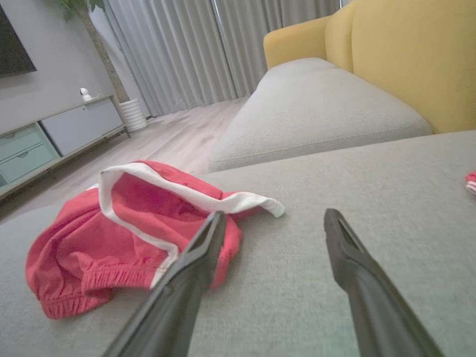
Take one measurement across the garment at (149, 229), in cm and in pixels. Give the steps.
True size ≈ 23.6 cm
Opposite edges: (28, 254), (279, 203)
Size in pixels = sqrt((279 - 28)^2 + (254 - 203)^2) = 256 px
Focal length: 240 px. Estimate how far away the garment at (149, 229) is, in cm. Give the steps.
Distance = focal length * true size / size in pixels = 240 * 23.6 / 256 = 22.1 cm
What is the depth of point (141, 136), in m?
2.765
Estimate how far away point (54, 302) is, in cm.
19.7
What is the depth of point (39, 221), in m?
0.421
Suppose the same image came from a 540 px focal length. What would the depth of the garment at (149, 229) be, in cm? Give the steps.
Distance = focal length * true size / size in pixels = 540 * 23.6 / 256 = 49.8 cm
